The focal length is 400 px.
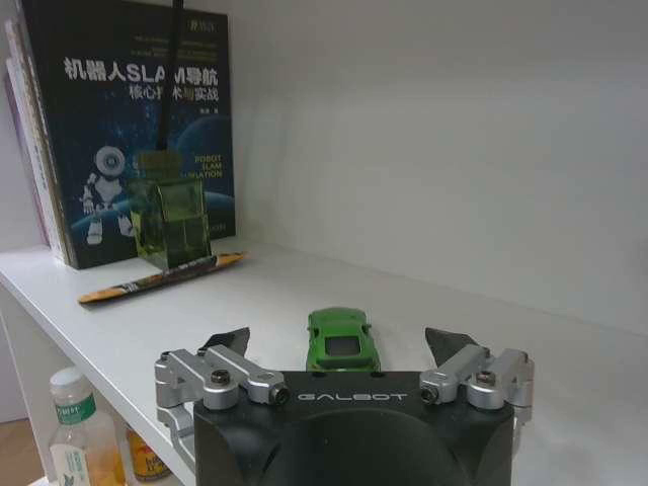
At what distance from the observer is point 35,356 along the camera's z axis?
0.525 metres

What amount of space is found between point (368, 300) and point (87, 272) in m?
0.284

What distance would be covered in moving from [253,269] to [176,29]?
22.2cm

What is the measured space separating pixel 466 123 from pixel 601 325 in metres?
0.164

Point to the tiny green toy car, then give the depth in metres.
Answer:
[343,341], 0.210 metres

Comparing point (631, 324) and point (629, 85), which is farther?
point (631, 324)

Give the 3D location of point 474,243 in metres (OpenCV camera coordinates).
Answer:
(0.118, -0.001, 0.302)

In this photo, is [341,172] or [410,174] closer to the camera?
[410,174]

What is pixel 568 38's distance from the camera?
0.765 ft

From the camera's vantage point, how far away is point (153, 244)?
39.5 cm

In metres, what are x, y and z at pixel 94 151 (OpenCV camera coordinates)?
(-0.222, -0.093, 0.389)

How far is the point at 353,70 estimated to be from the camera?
339 millimetres

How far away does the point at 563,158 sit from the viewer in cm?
24.9

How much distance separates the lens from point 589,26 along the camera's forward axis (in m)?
0.225

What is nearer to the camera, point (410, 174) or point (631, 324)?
point (631, 324)

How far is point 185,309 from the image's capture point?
0.306 meters

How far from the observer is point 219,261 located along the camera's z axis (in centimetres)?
38.3

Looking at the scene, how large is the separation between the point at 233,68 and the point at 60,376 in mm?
414
